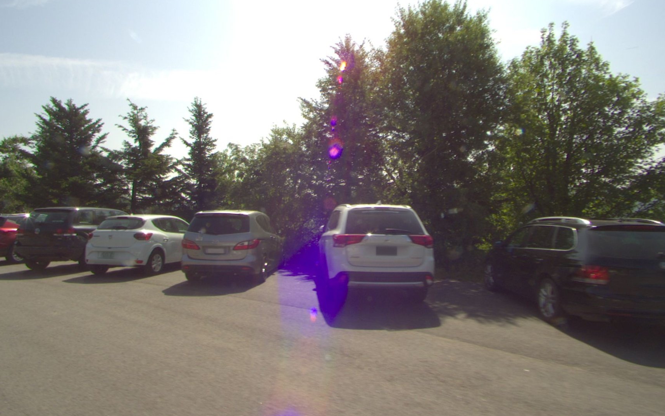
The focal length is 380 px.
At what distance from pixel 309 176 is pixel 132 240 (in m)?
8.90

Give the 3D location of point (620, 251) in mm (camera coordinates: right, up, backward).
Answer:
(3435, -504, -4668)

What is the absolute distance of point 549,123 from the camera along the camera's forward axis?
15.6m

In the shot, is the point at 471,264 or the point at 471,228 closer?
the point at 471,264

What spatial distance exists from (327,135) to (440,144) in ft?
14.2

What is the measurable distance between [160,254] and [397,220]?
6000 mm

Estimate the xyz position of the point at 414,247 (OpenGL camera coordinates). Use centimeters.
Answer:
(127, -59, -599)

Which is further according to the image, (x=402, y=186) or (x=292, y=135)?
(x=292, y=135)

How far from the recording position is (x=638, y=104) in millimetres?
12745

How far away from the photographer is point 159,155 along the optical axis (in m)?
23.8

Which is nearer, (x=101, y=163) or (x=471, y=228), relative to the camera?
(x=471, y=228)

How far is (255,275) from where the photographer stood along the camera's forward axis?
8.32m

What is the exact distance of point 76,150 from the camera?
20.8 meters

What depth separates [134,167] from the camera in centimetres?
2325

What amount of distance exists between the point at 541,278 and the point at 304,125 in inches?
481

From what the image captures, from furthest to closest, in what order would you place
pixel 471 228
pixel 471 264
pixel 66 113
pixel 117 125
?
pixel 117 125, pixel 66 113, pixel 471 228, pixel 471 264

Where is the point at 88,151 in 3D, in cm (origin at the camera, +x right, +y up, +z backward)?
(-1400, 314, -2140)

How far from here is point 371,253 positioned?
5922mm

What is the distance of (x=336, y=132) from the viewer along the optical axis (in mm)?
16410

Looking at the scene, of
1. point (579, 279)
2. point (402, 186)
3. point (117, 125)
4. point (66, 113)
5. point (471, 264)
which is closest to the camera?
point (579, 279)

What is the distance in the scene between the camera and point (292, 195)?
1631 centimetres

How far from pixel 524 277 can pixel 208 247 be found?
5979 mm

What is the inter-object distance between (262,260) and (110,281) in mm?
3372
